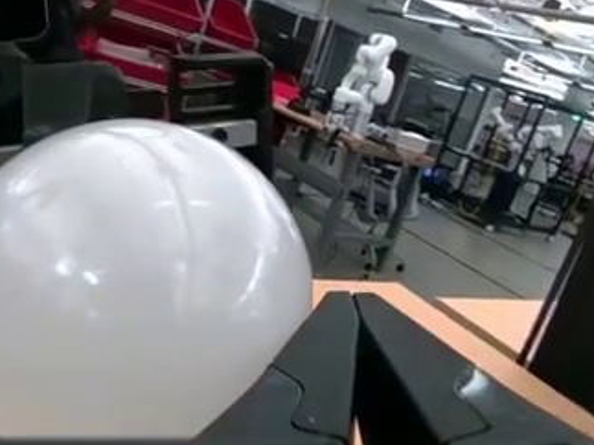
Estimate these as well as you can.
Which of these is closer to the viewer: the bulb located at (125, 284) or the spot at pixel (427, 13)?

The bulb located at (125, 284).

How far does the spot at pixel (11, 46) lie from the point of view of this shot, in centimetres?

Approximately 18.4 cm.

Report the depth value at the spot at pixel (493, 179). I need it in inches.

Approximately 237.4 in.

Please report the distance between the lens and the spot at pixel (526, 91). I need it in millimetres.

Approximately 5810 mm.

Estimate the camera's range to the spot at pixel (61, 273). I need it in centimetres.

Approximately 9.7 cm.

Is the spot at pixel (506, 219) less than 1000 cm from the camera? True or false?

True.

